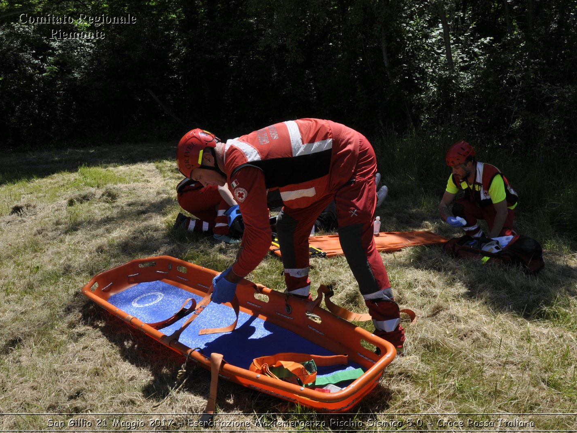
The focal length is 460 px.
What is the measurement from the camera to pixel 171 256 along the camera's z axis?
188 inches

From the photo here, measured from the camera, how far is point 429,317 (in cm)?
377

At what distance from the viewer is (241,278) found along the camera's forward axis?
9.55 ft

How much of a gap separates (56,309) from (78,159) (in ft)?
29.0

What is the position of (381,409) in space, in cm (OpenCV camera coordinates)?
(57, 117, 279)

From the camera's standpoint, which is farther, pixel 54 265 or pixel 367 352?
pixel 54 265

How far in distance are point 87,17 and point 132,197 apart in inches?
437

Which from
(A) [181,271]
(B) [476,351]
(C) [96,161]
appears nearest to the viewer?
(B) [476,351]

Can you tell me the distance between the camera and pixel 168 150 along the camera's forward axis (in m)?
12.8

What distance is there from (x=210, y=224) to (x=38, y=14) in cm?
1390

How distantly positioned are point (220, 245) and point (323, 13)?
6121 millimetres

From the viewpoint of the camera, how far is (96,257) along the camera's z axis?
5.24 metres

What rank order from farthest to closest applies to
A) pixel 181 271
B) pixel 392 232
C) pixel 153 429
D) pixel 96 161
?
1. pixel 96 161
2. pixel 392 232
3. pixel 181 271
4. pixel 153 429

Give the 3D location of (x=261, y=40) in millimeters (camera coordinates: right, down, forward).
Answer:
(-571, -3735, 9793)

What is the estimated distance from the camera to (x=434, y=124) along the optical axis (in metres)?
8.73

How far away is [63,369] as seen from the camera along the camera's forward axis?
10.9ft

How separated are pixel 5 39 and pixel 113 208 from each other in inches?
416

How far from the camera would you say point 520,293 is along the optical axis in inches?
157

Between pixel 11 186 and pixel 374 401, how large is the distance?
331 inches

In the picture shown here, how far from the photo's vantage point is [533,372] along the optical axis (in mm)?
2987

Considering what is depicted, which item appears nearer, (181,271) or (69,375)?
(69,375)

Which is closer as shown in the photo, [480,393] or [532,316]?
[480,393]

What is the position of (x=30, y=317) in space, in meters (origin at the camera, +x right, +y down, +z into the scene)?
(-2.22, 0.87, 3.97)
